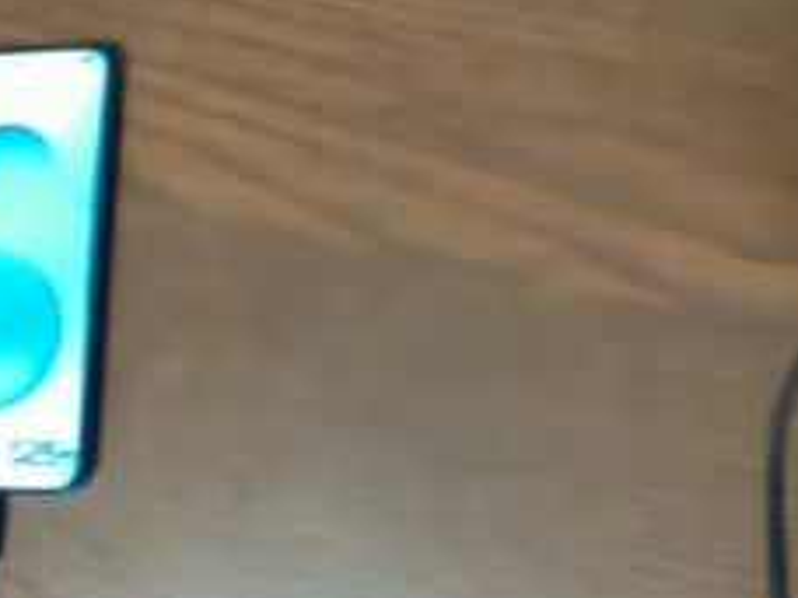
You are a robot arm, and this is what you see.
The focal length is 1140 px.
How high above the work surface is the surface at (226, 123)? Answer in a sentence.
Its height is 0 mm.
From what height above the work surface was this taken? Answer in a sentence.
The camera is at 369 mm.
